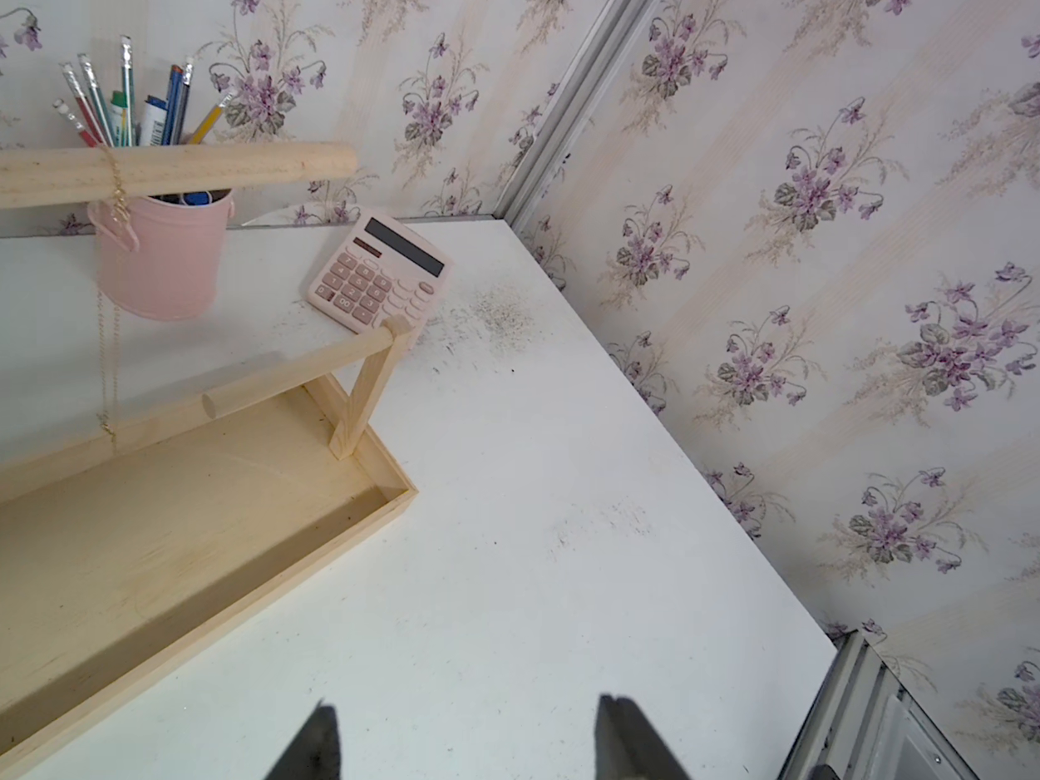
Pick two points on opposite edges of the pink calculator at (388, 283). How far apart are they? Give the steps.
Real span ≈ 12.0 cm
Opposite edges: (333, 250), (431, 310)
Span in the image = √((431 - 333)² + (310 - 250)²) = 115 px
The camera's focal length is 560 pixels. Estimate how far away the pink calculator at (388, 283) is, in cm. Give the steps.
Depth = focal length · real span / span in the image = 560 · 12.0 / 115 = 58.4 cm
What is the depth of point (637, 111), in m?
0.748
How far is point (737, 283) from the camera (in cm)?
71.7
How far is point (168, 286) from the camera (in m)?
0.456
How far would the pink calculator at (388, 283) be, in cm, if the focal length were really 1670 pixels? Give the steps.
Depth = focal length · real span / span in the image = 1670 · 12.0 / 115 = 174.3 cm
